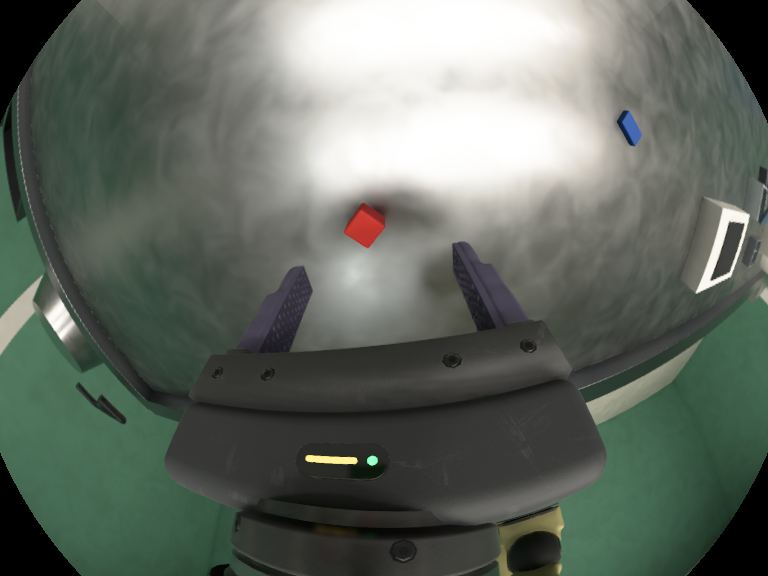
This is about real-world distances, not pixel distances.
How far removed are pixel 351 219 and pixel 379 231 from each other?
0.079ft

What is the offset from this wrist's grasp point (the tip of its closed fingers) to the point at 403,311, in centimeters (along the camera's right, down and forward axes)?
(2.4, 3.7, 10.9)

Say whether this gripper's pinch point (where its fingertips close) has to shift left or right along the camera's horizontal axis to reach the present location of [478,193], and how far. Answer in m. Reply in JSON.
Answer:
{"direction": "right", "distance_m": 0.083}

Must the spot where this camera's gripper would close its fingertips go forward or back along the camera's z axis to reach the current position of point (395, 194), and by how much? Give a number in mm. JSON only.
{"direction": "forward", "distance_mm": 42}

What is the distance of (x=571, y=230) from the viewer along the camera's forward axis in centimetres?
20.4

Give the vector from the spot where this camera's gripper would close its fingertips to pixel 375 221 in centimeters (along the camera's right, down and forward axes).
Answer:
(-0.3, -3.7, 3.1)

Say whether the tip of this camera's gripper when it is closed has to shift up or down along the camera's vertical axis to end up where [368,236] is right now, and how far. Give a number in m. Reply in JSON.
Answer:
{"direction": "up", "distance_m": 0.027}

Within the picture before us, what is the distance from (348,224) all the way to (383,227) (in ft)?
0.09

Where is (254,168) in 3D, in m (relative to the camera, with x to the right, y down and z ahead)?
(-0.110, -0.102, 0.178)

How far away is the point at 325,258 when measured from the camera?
0.23m

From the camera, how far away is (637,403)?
9.235ft

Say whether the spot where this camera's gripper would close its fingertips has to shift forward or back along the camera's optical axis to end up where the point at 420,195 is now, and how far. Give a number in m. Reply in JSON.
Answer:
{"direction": "forward", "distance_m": 0.042}

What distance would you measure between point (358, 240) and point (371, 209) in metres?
0.03

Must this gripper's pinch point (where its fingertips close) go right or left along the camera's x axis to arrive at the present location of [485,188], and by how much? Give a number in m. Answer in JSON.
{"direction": "right", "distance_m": 0.089}

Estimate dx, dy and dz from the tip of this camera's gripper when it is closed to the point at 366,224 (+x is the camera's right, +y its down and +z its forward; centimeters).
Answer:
(-1.0, -3.5, 3.2)

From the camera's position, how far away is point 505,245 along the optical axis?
0.22 metres

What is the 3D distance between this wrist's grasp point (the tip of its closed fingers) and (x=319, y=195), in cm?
9.1

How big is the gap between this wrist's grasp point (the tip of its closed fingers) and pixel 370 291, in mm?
97

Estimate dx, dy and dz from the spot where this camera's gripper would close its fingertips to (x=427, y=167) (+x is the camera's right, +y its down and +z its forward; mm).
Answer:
(38, -83, 29)

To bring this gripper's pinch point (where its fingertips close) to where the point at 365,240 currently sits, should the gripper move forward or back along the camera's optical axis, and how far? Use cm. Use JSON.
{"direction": "forward", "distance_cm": 3.9}
